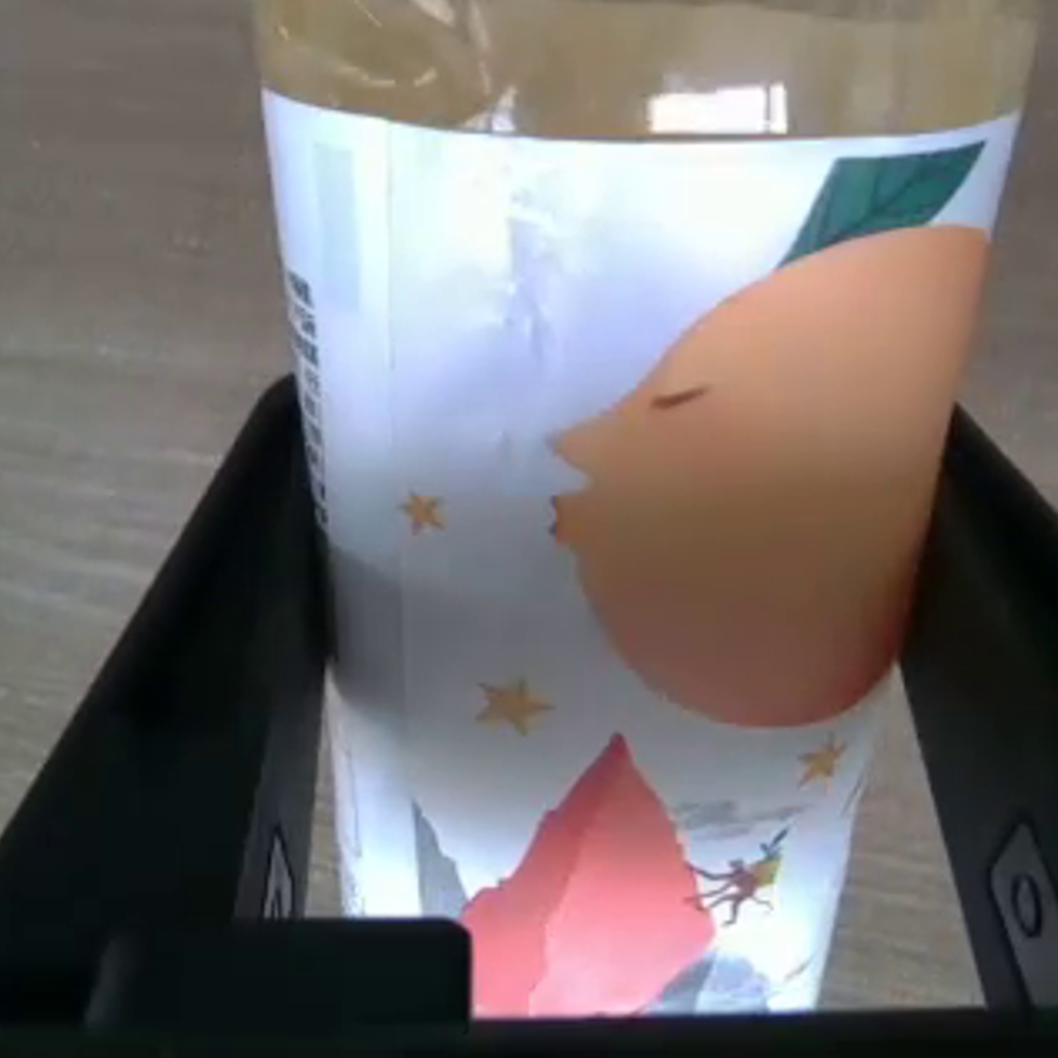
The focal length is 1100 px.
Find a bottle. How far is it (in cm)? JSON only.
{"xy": [647, 68], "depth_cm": 7.0}
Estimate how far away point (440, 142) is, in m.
0.07
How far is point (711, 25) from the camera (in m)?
0.07
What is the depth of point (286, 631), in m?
0.09
